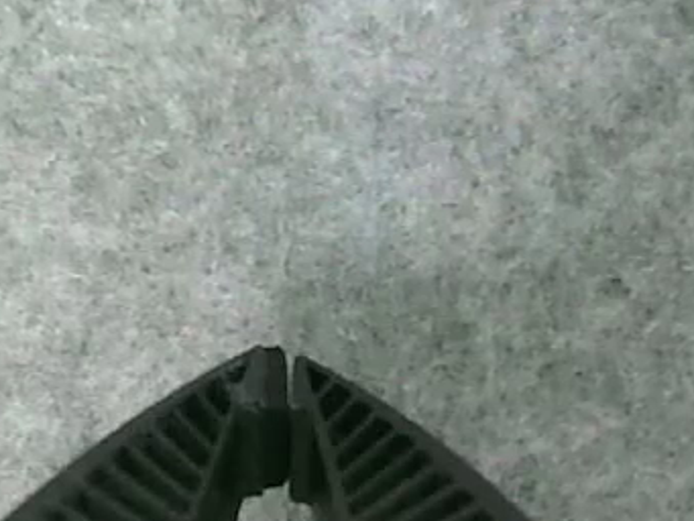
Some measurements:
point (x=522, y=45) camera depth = 137 millimetres
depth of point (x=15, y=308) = 140 millimetres
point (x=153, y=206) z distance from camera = 139 millimetres
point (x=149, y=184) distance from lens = 139 millimetres
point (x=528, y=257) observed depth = 135 millimetres
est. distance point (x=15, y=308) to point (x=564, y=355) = 82 millimetres
